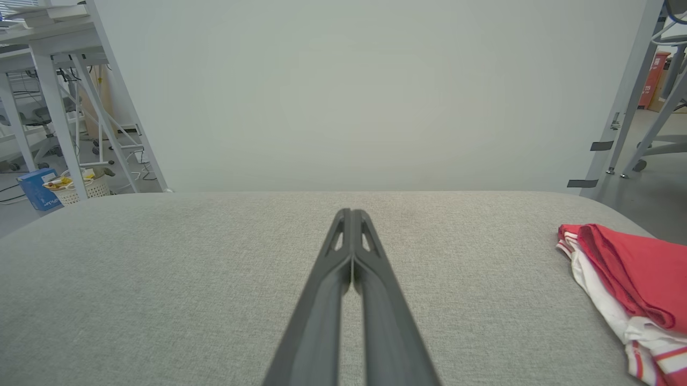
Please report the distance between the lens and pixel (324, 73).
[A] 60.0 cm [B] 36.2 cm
[A]
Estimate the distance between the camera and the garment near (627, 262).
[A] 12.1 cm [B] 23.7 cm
[B]
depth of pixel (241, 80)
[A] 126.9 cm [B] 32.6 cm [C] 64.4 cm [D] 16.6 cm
[C]
